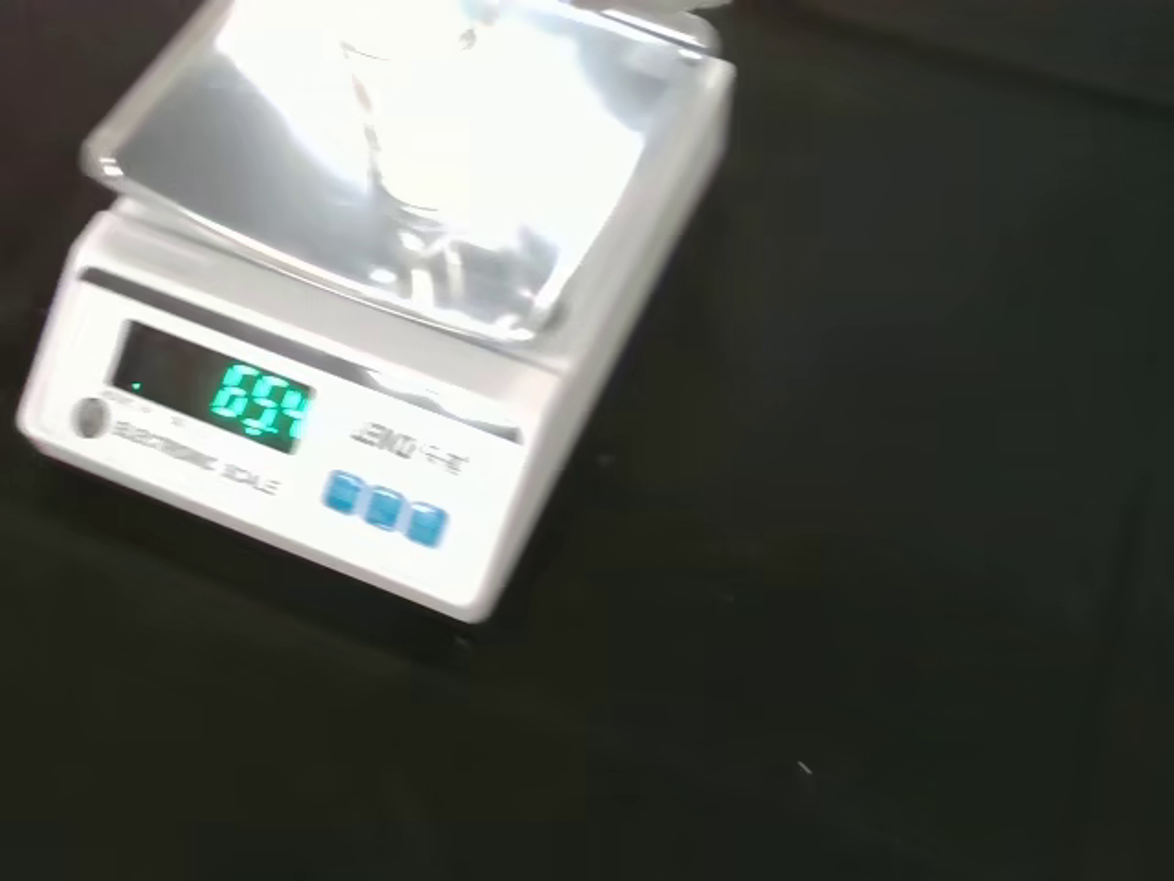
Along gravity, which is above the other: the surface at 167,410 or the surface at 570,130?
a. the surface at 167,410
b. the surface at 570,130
b.
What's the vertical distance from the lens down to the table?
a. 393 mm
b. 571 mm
a.
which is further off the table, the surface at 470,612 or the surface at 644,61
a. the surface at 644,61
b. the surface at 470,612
a.
